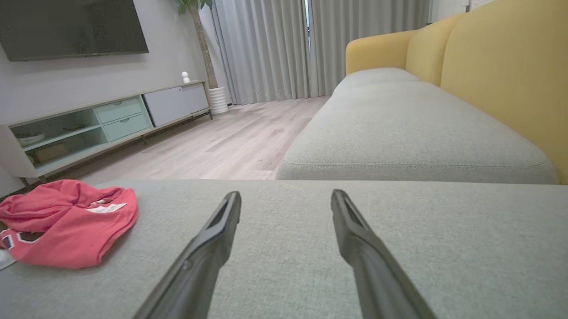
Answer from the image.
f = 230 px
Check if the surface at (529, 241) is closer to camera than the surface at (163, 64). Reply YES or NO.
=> YES
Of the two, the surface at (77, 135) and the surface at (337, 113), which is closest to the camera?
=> the surface at (337, 113)
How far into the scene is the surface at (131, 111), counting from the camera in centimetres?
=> 202 cm
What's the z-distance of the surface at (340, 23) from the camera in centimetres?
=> 314 cm
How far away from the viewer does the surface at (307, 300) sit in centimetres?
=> 15 cm
